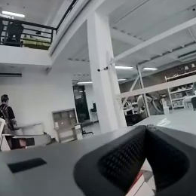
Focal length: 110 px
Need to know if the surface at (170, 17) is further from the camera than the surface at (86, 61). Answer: no
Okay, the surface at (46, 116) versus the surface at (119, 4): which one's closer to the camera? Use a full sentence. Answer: Between the surface at (46, 116) and the surface at (119, 4), the one closer to the camera is the surface at (119, 4).
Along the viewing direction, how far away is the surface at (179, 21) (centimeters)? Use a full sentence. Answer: The camera is separated from the surface at (179, 21) by 176 centimeters.
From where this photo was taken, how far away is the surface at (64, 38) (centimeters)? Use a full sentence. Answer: The camera is separated from the surface at (64, 38) by 238 centimeters.
